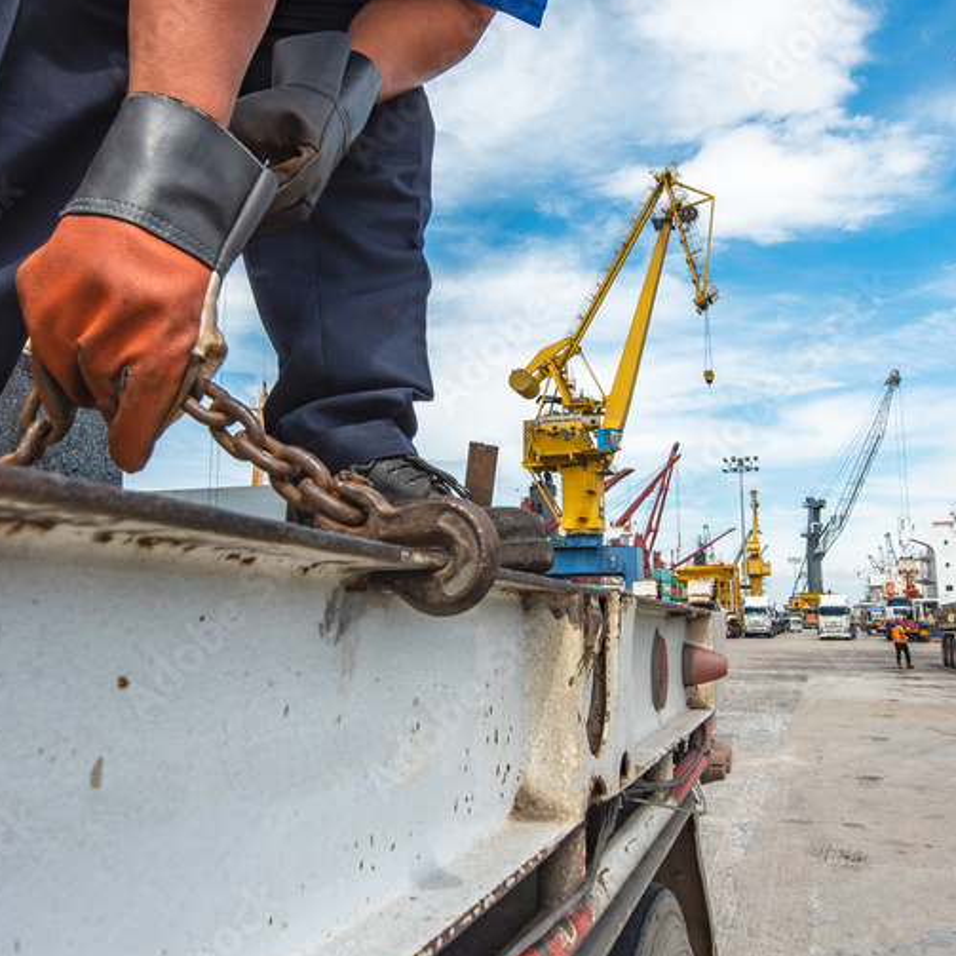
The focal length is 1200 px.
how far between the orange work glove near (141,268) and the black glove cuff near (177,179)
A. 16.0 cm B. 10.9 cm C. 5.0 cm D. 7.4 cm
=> D. 7.4 cm
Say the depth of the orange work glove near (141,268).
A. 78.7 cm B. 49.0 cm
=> A. 78.7 cm
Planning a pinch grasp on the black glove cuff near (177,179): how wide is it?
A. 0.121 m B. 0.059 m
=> A. 0.121 m
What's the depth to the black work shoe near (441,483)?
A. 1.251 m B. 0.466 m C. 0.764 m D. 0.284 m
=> A. 1.251 m
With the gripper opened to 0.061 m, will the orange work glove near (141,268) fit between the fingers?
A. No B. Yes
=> A. No
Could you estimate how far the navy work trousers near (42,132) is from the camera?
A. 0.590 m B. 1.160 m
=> B. 1.160 m
